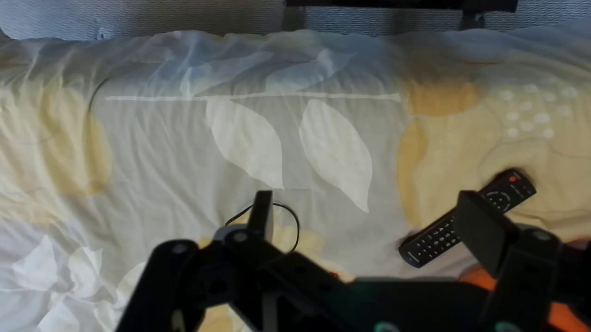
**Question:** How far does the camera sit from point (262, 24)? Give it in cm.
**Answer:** about 110.4 cm

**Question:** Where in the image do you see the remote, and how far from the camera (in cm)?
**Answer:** (431, 239), 52.1 cm

